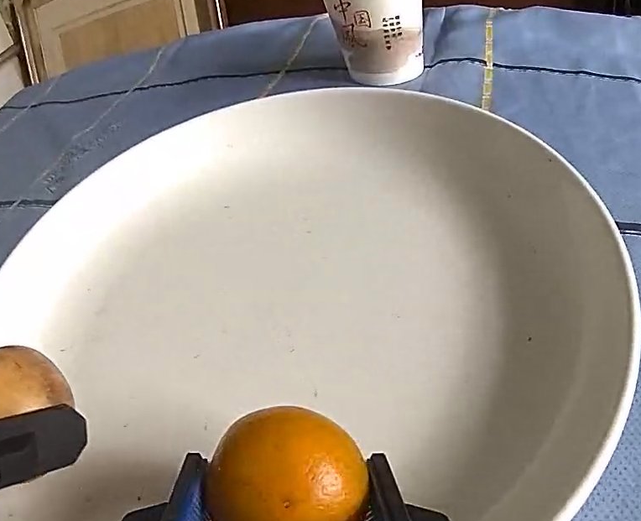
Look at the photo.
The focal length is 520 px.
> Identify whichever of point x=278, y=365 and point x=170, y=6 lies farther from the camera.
point x=170, y=6
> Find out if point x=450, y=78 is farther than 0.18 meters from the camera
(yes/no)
yes
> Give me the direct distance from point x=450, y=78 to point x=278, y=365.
about 0.238 meters
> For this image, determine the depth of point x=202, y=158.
about 0.260 meters
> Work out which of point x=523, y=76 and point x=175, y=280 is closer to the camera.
point x=175, y=280
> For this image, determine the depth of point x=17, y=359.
about 0.135 meters
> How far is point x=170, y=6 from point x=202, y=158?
about 1.062 meters
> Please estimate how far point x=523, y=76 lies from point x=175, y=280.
about 0.257 meters
